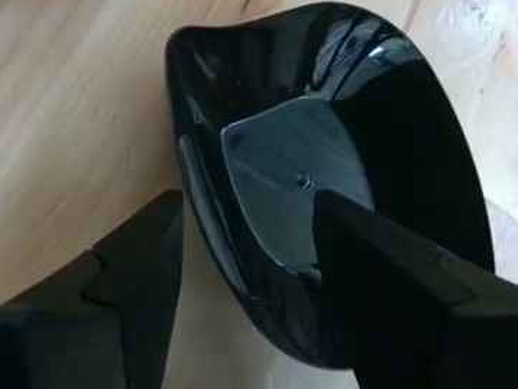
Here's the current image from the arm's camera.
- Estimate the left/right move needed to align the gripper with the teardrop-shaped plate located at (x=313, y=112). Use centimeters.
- right 1.9 centimeters
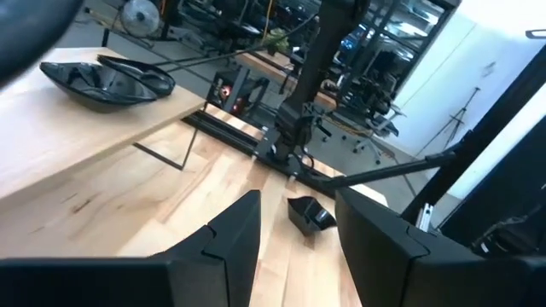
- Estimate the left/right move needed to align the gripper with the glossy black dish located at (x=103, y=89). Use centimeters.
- left 19.7 centimeters
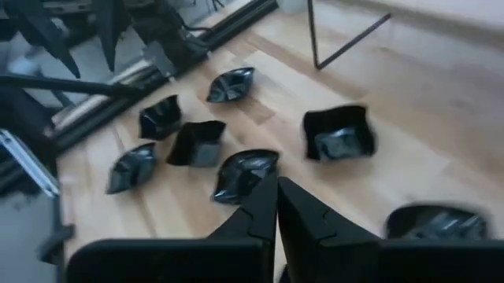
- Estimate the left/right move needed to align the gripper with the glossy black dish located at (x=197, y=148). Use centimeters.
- left 10.2 centimeters
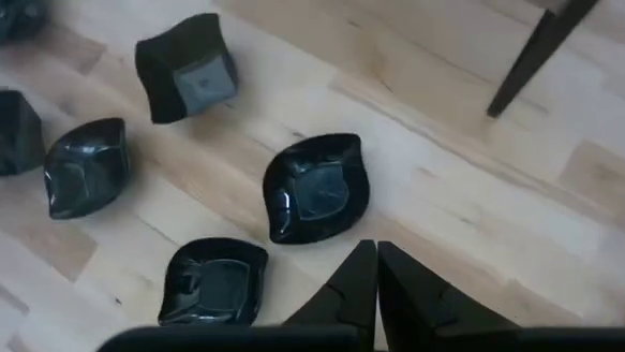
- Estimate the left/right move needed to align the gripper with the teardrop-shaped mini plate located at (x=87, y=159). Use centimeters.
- left 25.1 centimeters
